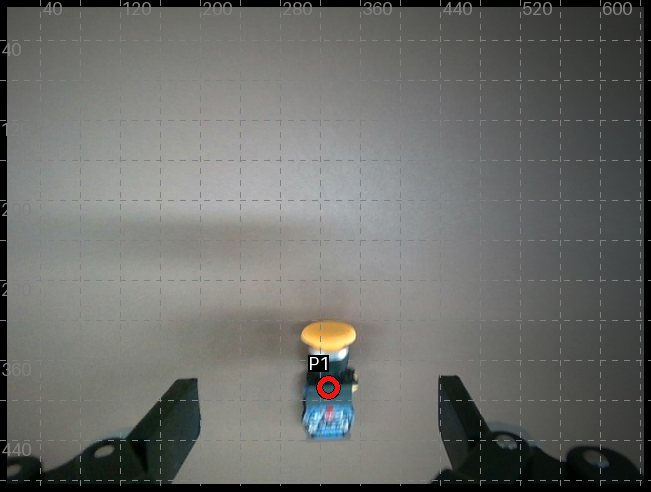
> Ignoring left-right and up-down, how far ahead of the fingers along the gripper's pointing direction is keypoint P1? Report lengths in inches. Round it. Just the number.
5
